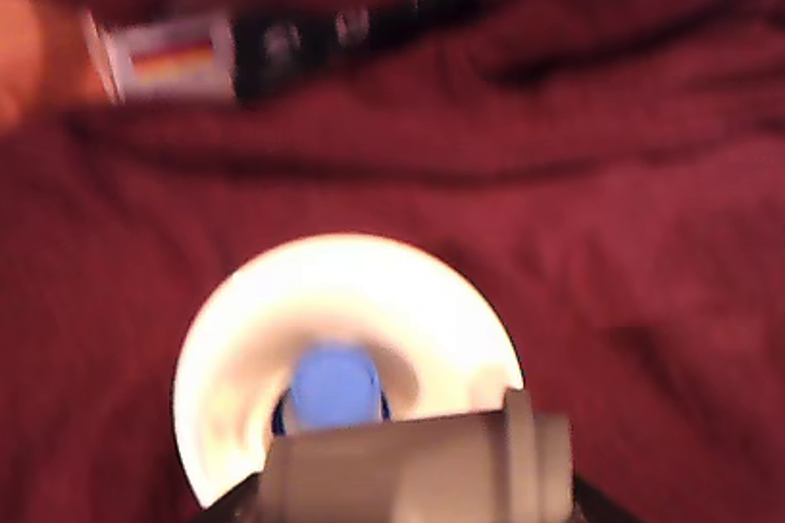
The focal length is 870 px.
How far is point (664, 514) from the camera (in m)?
0.282
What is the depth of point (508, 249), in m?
0.309
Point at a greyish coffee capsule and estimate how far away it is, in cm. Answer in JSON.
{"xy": [403, 508], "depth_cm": 11.5}
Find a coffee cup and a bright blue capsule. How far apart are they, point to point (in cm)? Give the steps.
Coffee cup: at (231, 339), depth: about 20.9 cm
Bright blue capsule: at (329, 385), depth: about 23.4 cm
Gap in the image plane: about 2.6 cm
Depth gap = 23.4 - 20.9 = 2.5 cm
Distance = sqrt(gap in the image plane^2 + depth gap^2) = sqrt(2.6^2 + 2.5^2) = 3.6 cm
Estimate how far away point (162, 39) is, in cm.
27.7
